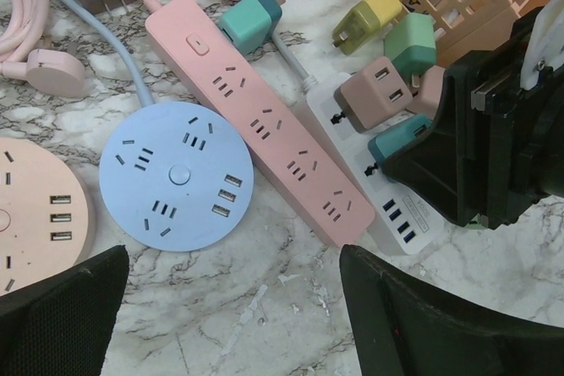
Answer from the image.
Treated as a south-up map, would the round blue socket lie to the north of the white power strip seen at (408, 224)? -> No
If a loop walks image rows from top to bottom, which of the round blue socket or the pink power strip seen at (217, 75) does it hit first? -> The pink power strip
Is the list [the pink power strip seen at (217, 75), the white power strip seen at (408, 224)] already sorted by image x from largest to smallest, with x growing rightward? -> No
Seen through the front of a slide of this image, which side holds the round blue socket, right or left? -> Left
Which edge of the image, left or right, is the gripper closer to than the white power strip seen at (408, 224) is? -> Left
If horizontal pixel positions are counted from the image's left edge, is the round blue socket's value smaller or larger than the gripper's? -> Smaller
